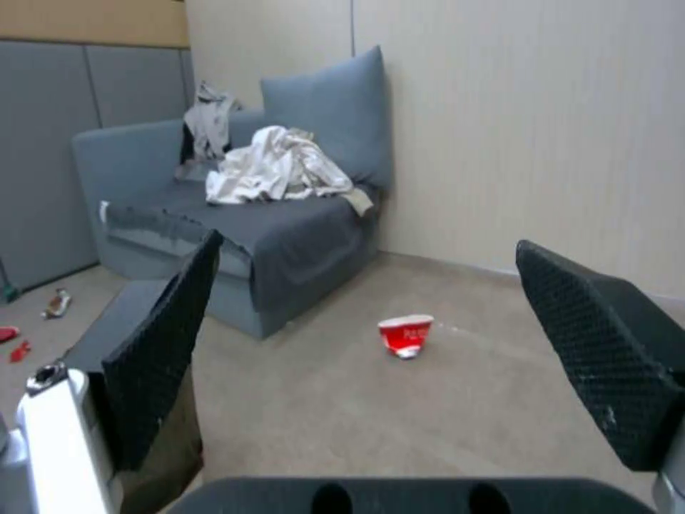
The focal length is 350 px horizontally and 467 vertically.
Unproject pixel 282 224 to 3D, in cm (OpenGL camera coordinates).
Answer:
(-19.6, 8.8, -113.1)

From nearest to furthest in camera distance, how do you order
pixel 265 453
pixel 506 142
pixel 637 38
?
pixel 265 453, pixel 637 38, pixel 506 142

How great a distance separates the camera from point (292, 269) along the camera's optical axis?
1.143 m

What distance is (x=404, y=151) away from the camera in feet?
4.919

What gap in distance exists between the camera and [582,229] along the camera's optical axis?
1187 millimetres

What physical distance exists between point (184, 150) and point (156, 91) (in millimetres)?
332

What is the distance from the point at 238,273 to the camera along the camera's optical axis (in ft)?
3.584

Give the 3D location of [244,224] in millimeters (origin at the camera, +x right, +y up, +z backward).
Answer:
(-322, 90, -1145)

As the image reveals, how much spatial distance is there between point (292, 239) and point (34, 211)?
1.494 metres

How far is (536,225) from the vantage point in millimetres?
1268

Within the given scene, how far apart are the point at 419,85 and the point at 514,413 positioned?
100.4 cm

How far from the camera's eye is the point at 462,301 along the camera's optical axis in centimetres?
122.6

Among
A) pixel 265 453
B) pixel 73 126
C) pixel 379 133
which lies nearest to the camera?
pixel 265 453

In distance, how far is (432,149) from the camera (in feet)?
4.686

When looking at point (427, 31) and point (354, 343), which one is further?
point (427, 31)

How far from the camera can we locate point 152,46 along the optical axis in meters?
2.019

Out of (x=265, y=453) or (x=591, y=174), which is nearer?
(x=265, y=453)

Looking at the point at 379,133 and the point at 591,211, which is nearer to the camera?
the point at 591,211

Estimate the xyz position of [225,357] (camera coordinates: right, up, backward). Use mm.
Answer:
(-369, -228, -1101)

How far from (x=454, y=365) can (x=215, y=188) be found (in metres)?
1.022

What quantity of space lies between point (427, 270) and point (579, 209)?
1.841ft

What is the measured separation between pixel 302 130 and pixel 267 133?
203mm

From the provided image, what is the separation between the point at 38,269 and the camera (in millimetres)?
1766
